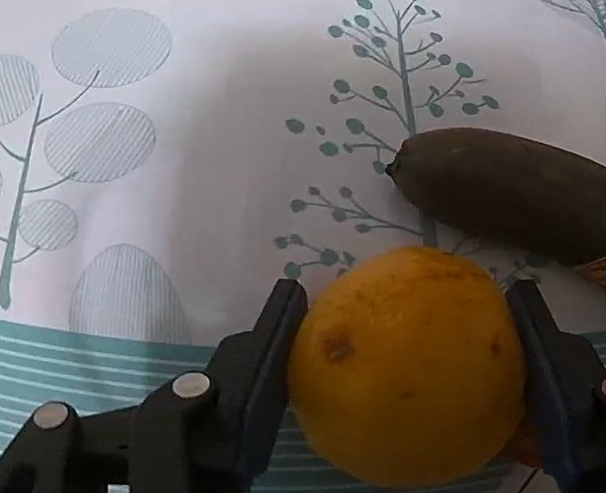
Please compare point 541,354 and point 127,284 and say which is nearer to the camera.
Point 541,354
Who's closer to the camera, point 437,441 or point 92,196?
Point 437,441
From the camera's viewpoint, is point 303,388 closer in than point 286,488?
Yes
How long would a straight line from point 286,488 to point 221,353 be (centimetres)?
5.1 cm
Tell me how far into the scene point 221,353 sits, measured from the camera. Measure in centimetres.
9.9 cm
